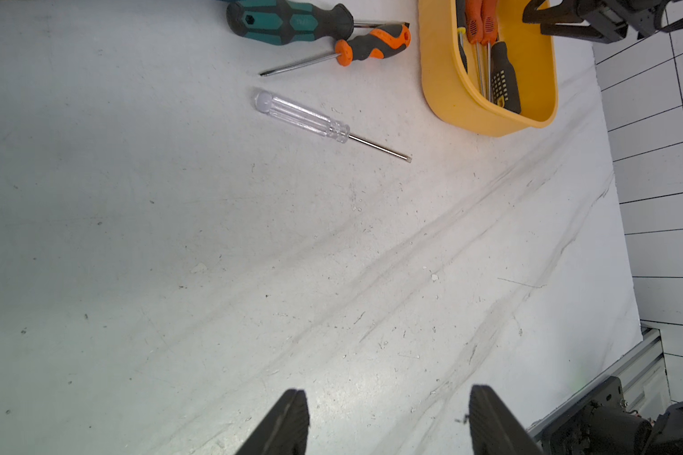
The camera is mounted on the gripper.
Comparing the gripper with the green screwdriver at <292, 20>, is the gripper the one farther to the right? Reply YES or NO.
YES
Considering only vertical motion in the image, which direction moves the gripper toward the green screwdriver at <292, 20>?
up
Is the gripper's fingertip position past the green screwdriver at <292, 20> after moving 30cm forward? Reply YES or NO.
YES
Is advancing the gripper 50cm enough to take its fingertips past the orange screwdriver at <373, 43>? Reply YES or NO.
YES
